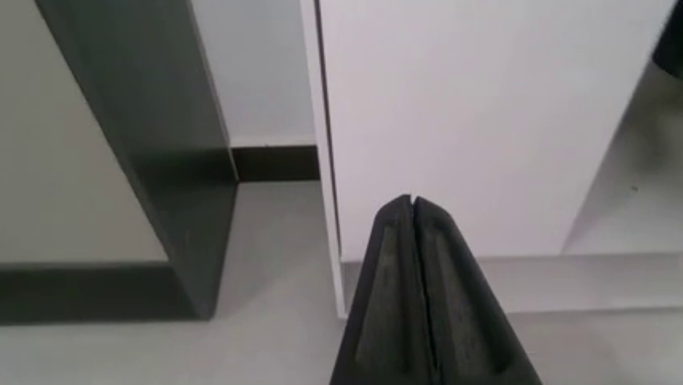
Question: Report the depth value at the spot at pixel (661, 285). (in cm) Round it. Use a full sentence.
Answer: The spot at pixel (661, 285) sits 59 cm from the camera.

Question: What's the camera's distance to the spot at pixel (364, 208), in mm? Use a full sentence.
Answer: Measured from the camera, the spot at pixel (364, 208) is 474 mm away.

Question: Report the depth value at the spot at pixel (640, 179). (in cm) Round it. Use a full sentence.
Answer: The spot at pixel (640, 179) sits 54 cm from the camera.

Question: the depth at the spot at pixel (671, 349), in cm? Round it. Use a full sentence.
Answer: In this image, the depth of the spot at pixel (671, 349) is roughly 56 cm.

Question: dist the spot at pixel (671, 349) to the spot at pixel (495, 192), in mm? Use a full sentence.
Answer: Measured in 3D, the distance from the spot at pixel (671, 349) to the spot at pixel (495, 192) is 319 mm.

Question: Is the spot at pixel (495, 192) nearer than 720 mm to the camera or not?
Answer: yes

